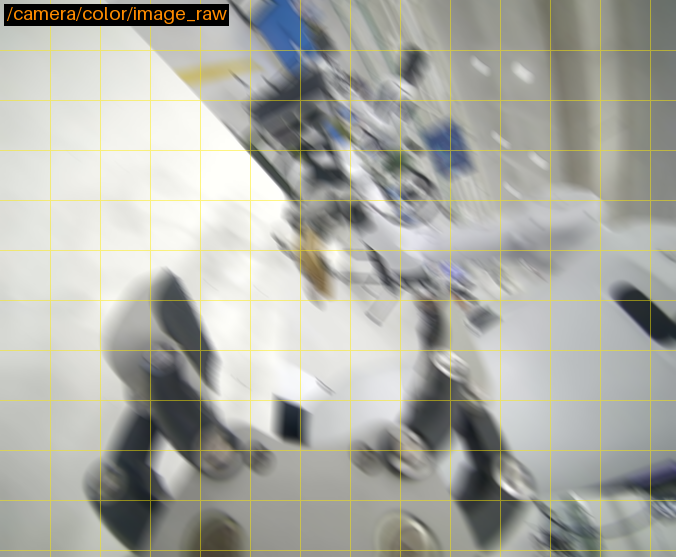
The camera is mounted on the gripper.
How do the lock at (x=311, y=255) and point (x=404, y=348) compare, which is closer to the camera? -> lock at (x=311, y=255)
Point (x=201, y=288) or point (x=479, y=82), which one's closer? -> point (x=201, y=288)
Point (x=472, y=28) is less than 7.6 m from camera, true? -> yep
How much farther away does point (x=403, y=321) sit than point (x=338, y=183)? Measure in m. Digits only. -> 3.80
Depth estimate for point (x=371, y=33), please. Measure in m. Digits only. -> 4.31
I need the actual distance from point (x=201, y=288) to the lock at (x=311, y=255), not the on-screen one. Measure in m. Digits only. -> 0.20
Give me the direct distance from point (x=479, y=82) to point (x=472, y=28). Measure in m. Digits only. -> 0.82
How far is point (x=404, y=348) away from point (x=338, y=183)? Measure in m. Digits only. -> 3.46
